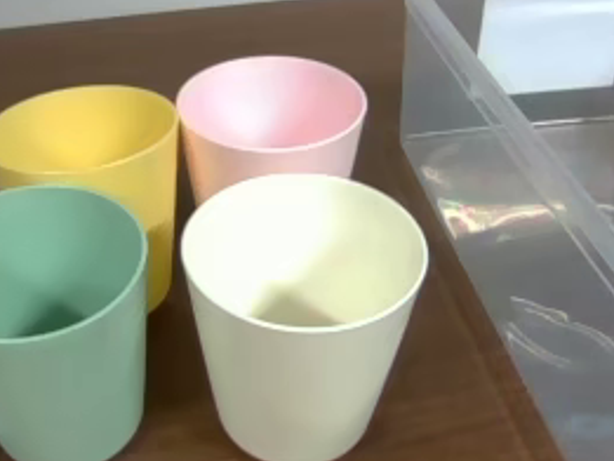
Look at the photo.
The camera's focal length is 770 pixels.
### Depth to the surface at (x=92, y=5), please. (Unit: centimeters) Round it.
58 centimeters

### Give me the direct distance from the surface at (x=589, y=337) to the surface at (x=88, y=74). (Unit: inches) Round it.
15 inches

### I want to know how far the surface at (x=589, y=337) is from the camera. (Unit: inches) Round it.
10 inches

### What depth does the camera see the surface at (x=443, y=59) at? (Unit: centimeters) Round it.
33 centimeters

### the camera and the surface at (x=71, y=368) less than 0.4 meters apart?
yes

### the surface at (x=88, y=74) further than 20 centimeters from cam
yes

